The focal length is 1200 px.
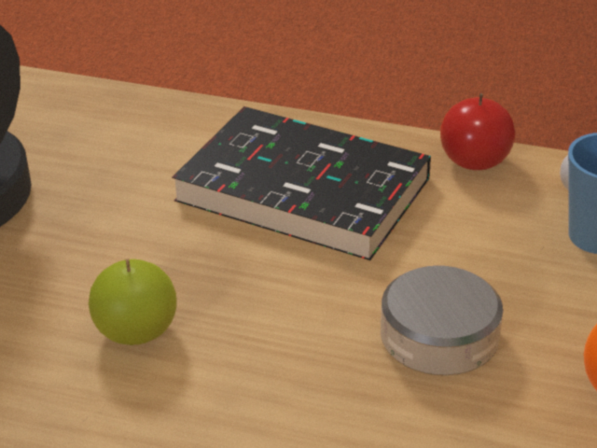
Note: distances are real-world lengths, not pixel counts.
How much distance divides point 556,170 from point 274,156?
241 millimetres

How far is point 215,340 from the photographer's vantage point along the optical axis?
33.66 inches

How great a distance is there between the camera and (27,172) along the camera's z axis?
986mm

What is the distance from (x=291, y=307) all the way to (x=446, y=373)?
0.131m

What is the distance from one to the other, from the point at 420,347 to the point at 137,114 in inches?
16.20

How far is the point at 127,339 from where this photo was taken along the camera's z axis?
2.715 feet

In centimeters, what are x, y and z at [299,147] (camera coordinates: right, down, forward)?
(0.1, -6.5, 100.6)

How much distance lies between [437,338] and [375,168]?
0.715 ft

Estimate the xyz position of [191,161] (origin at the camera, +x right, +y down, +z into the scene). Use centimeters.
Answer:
(-8.8, -5.1, 99.0)

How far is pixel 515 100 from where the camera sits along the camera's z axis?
2743 millimetres

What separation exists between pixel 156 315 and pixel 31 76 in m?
0.418

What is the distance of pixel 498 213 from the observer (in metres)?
0.969

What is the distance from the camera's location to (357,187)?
95.9 centimetres

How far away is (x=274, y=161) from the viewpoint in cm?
98.9

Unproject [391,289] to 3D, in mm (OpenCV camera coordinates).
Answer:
(65, 46, 842)

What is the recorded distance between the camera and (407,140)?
1.056 meters

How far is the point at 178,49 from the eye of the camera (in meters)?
2.947
